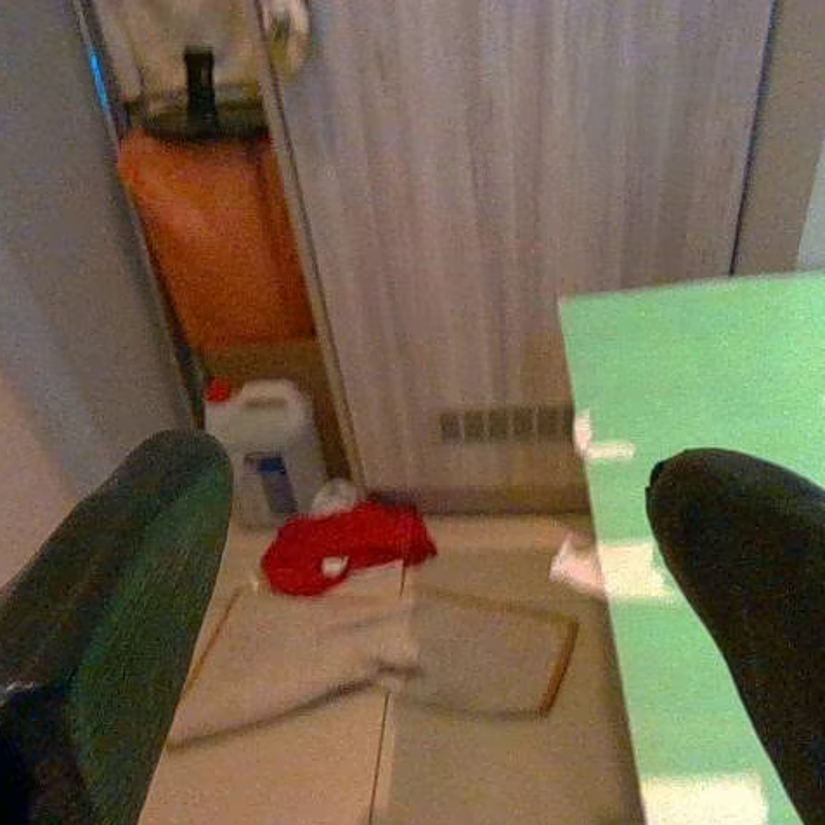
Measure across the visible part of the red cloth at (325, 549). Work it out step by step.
True size ≈ 25.3 cm
Opposite edges: (264, 569), (422, 520)
Size in pixels = sqrt((422 - 264)^2 + (569 - 520)^2) = 165 px
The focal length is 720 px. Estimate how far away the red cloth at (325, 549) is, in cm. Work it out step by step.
Depth = focal length * true size / size in pixels = 720 * 25.3 / 165 = 110.4 cm
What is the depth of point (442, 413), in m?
1.022
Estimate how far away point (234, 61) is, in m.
0.953
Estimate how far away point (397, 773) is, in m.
0.851
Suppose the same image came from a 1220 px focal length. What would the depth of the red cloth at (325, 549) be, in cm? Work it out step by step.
Depth = focal length * true size / size in pixels = 1220 * 25.3 / 165 = 187.1 cm
